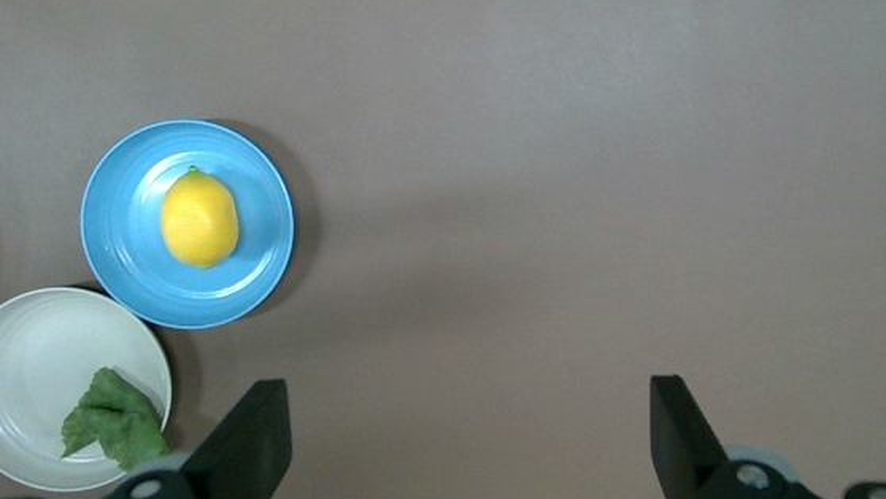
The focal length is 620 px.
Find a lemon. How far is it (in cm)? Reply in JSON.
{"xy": [200, 218], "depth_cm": 53.1}
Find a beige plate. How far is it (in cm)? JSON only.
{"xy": [40, 358], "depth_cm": 58.7}
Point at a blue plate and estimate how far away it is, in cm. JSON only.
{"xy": [256, 278], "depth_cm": 58.3}
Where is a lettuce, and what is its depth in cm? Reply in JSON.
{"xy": [111, 418], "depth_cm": 57.6}
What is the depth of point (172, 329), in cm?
59.9
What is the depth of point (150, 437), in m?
0.567
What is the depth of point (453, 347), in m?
0.605
